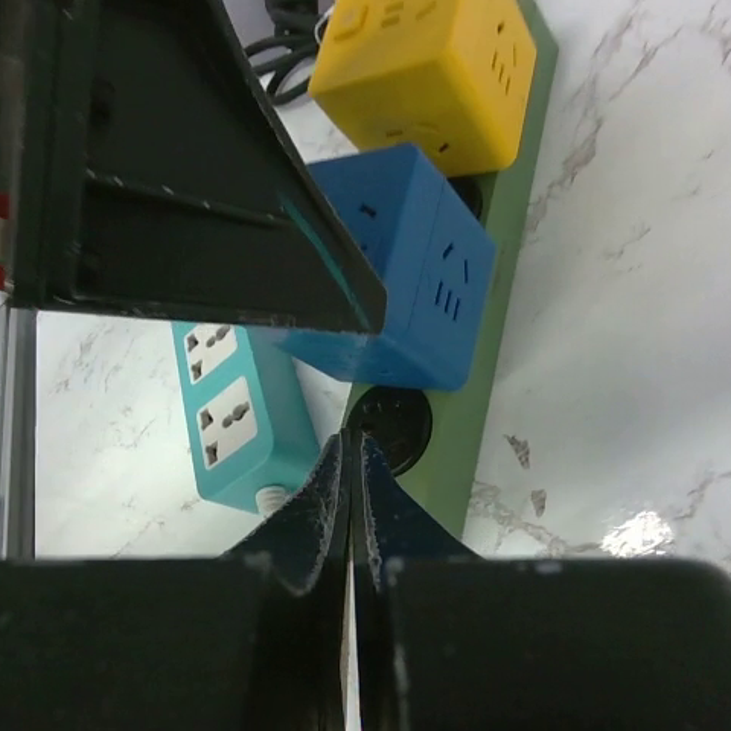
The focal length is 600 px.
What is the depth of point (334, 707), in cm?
6.8
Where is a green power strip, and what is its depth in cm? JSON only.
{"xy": [440, 478], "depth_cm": 20.8}
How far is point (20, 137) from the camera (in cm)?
9.7
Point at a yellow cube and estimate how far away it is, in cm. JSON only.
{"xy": [433, 75], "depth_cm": 18.9}
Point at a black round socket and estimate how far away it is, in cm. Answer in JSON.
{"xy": [392, 418], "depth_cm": 21.7}
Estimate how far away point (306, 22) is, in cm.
40.8
